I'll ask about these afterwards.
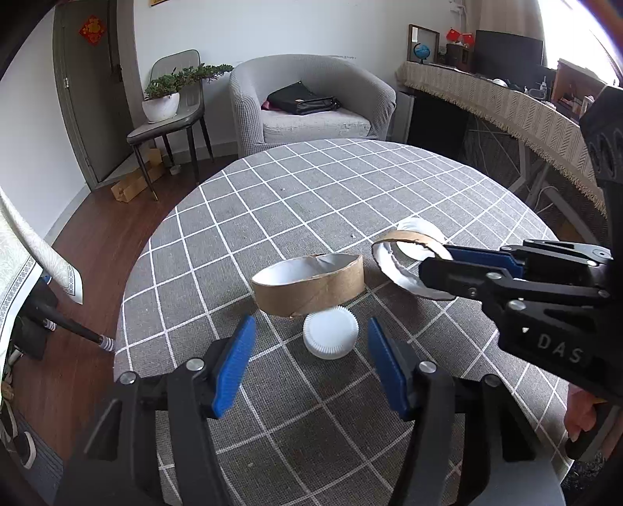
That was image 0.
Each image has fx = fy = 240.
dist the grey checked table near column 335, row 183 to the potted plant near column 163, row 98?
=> Approx. 48.4 in.
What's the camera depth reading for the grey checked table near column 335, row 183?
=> Approx. 9.5 in.
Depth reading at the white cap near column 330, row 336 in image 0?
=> Approx. 4.8 in.
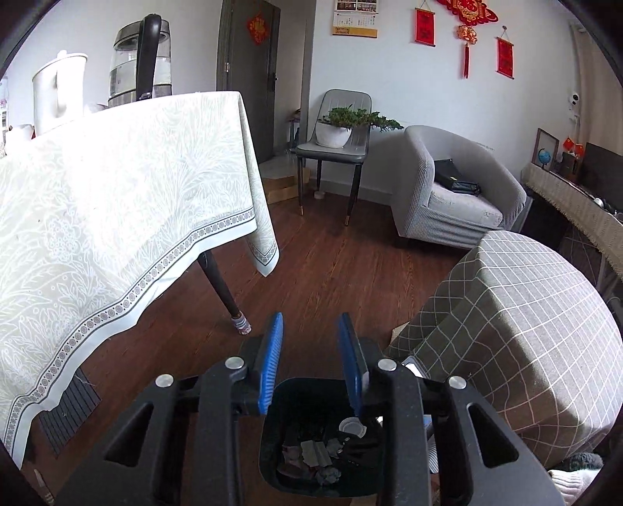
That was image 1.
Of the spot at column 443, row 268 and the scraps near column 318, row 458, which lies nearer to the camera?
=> The scraps near column 318, row 458.
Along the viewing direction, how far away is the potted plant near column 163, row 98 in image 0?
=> Approx. 33.3 in.
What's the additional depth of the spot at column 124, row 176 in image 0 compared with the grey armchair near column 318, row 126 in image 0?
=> Approx. 24.4 in.
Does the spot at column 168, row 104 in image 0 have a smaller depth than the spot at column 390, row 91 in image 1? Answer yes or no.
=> Yes.
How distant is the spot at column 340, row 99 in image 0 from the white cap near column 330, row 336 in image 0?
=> Approx. 50.1 in.
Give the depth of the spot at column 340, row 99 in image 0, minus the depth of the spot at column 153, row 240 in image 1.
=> 29.6 in.
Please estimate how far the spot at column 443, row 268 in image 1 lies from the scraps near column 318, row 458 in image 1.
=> Approx. 42.4 in.
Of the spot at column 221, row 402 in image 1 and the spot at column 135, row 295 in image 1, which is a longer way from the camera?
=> The spot at column 135, row 295 in image 1.
